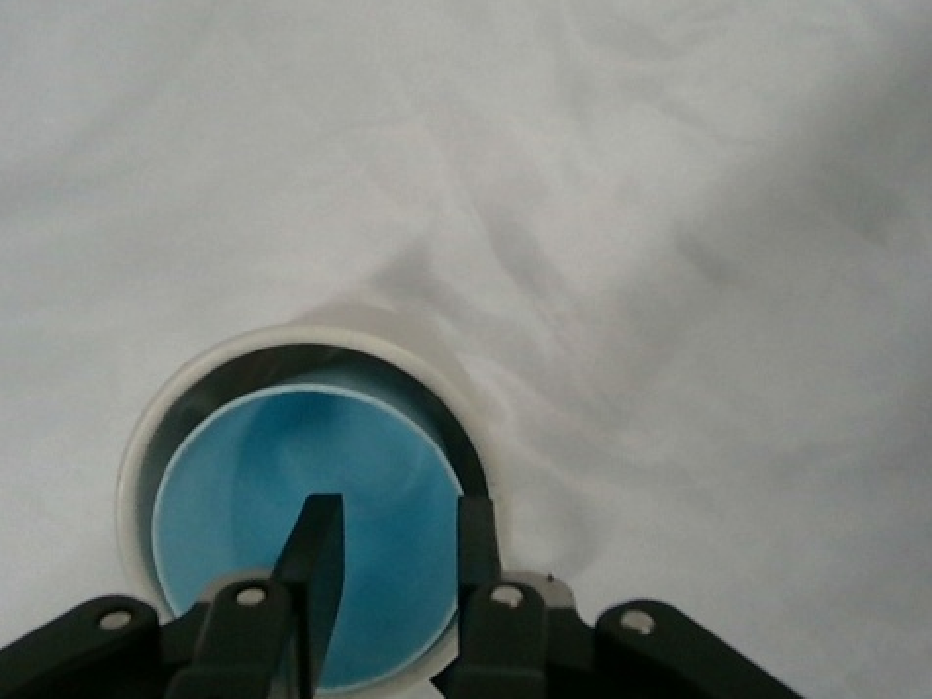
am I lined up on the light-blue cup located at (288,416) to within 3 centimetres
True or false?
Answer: false
